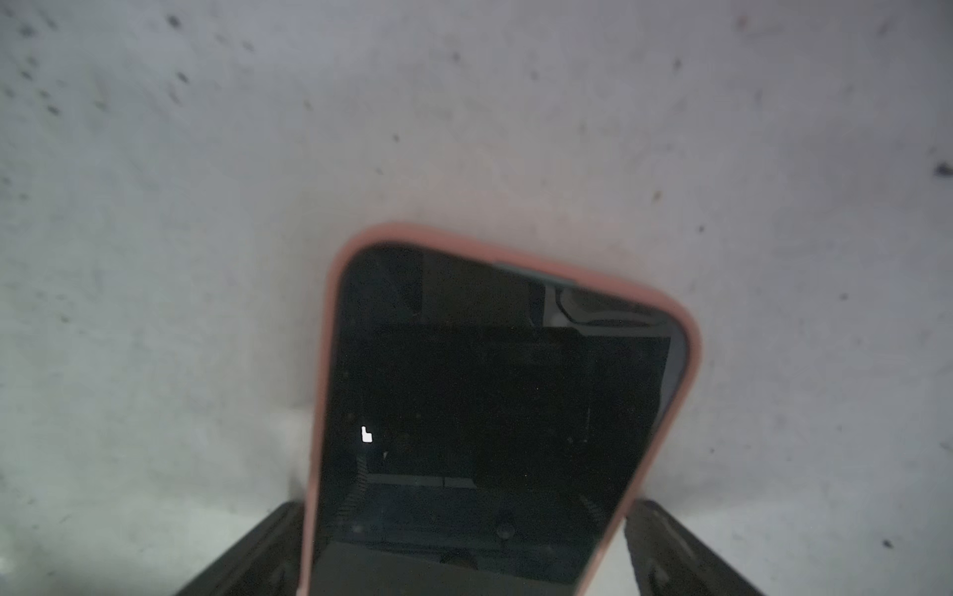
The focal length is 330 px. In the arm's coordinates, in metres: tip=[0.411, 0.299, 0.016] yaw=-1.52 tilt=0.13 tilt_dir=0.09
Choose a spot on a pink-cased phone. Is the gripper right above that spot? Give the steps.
Pink-cased phone: pixel (412, 234)
Where the gripper would land: (472, 503)
Gap right in the image ≈ -0.011 m
Gap up in the image ≈ 0.071 m
Image right, in the arm's axes = (cos(yaw), sin(yaw)) = (cos(-1.52), sin(-1.52)) = (0.051, -0.999)
Image up, in the arm's axes = (-sin(yaw), cos(yaw)) = (0.999, 0.051)
Move = gap right × image right + gap up × image up = -0.011 × (0.051, -0.999) + 0.071 × (0.999, 0.051) = (0.070, 0.015) m
Goal = tip + move = (0.411, 0.299) + (0.070, 0.015) = (0.481, 0.314) m
Length of the move = √(0.070² + 0.015²) = 0.072 m
Lined up (within 0.02 m)? 0.072 ≥ 0.02, so no
